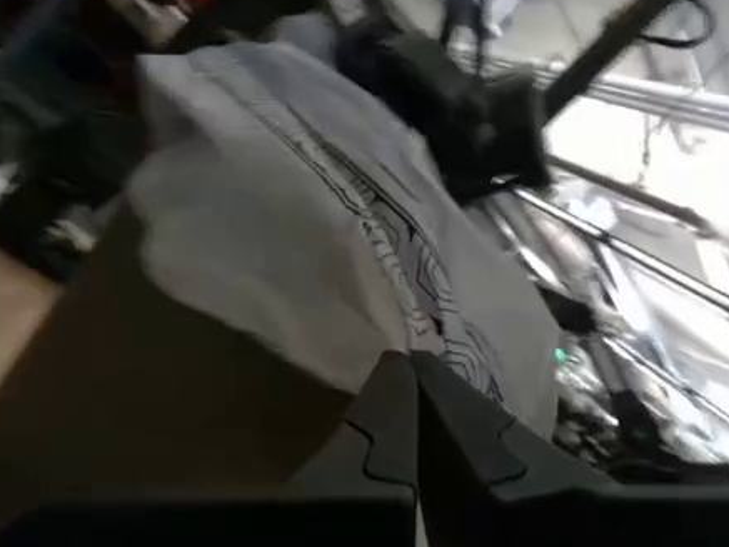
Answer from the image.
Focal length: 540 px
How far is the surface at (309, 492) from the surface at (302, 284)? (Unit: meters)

roughly 0.120 meters

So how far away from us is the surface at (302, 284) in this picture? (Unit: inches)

It's about 6.0 inches away.

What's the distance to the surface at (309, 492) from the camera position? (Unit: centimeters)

The surface at (309, 492) sits about 3.5 centimeters away.

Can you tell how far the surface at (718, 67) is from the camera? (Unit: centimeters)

Around 306.4 centimeters.

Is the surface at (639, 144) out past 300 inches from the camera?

Nope

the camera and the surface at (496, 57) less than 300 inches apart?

Yep

